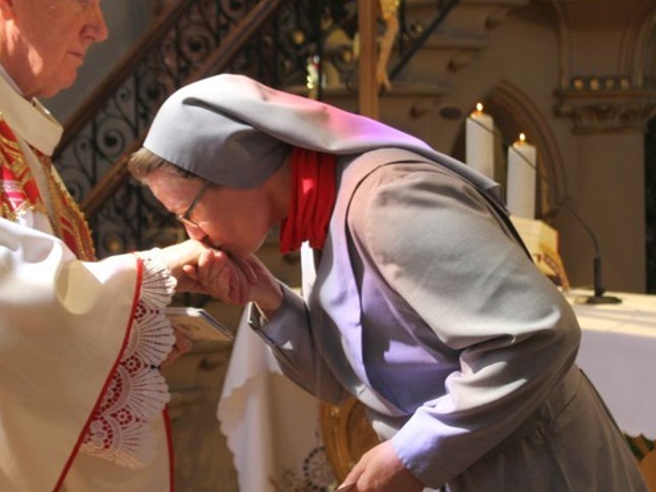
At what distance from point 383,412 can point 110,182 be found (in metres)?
4.24

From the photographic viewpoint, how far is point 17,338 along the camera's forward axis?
107 inches

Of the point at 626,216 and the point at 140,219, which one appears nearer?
the point at 140,219

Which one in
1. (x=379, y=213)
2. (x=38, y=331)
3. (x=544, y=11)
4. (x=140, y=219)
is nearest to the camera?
(x=379, y=213)

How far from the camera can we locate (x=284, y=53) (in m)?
7.22

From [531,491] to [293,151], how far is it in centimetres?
67

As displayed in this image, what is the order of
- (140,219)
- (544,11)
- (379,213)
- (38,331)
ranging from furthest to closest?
(544,11) → (140,219) → (38,331) → (379,213)

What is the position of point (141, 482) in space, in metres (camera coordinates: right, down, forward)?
(-0.41, 0.52, 2.95)

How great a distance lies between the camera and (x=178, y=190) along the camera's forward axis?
7.37 feet

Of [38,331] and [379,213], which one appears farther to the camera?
[38,331]

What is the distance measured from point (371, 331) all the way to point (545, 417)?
31 centimetres

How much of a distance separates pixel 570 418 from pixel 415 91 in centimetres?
475

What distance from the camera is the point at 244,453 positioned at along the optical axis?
4185 mm

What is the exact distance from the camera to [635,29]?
7.98 m

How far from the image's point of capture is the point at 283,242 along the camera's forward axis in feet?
7.49

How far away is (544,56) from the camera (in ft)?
26.3

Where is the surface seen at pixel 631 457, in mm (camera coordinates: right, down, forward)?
(528, 367, 2361)

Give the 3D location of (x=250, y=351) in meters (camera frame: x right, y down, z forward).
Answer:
(-0.24, 0.33, 4.21)

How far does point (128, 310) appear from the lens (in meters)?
2.81

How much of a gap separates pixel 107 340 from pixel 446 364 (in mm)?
930

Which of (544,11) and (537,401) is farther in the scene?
(544,11)

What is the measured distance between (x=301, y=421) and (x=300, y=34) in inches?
149

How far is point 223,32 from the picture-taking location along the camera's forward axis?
26.5 feet
